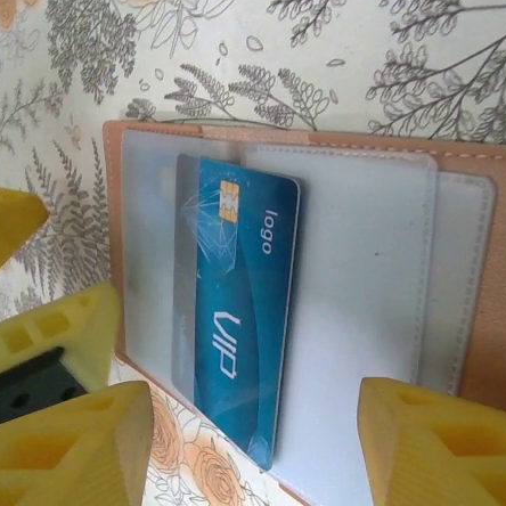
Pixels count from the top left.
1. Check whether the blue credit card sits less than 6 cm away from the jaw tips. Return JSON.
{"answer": true}
